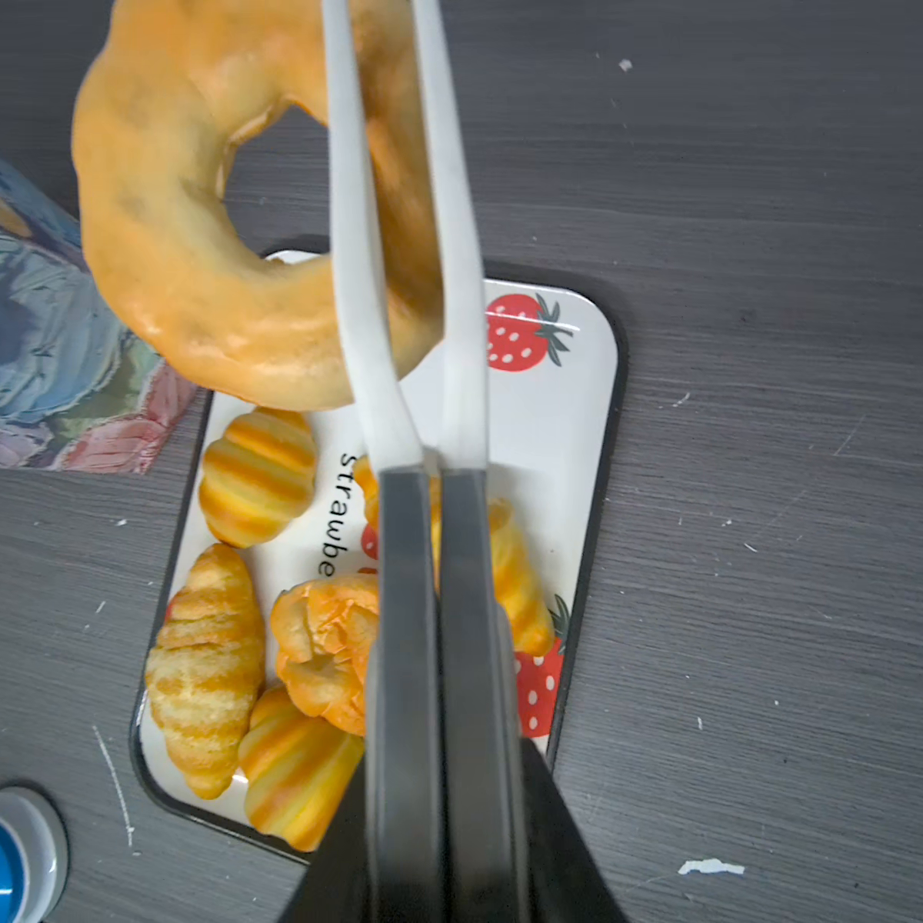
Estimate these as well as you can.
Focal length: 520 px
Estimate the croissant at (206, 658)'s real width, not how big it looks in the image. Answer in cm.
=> roughly 6.7 cm
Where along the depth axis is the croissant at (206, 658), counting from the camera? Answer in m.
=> roughly 0.302 m
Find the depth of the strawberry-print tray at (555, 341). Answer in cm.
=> roughly 32.4 cm
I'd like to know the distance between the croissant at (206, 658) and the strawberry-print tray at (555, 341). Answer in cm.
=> roughly 27.4 cm
